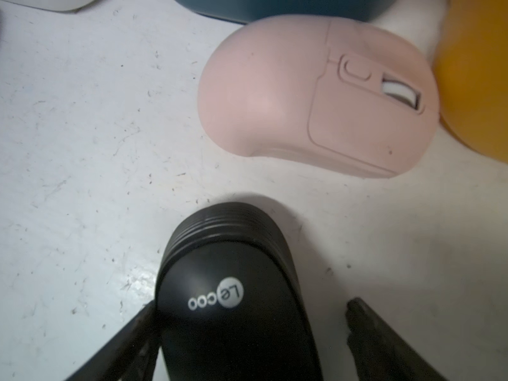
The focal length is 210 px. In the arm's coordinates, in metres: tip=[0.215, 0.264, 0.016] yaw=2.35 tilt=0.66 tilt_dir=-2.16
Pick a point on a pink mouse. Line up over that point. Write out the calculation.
Pink mouse: pixel (299, 99)
Where the gripper would land: (258, 304)
Error right in the image ≈ 0.020 m
Error up in the image ≈ 0.077 m
Image right, in the arm's axes = (cos(yaw), sin(yaw)) = (cos(2.35), sin(2.35)) = (-0.703, 0.711)
Image up, in the arm's axes = (-sin(yaw), cos(yaw)) = (-0.711, -0.703)
Move = error right · image right + error up · image up = 0.020 · (-0.703, 0.711) + 0.077 · (-0.711, -0.703) = (-0.069, -0.040) m
Goal = tip + move = (0.215, 0.264) + (-0.069, -0.040) = (0.146, 0.224) m
Distance to move = √((-0.069)² + (-0.040)²) = 0.080 m
Lined up to begin with (within 0.02 m)? 0.080 ≥ 0.02, so no
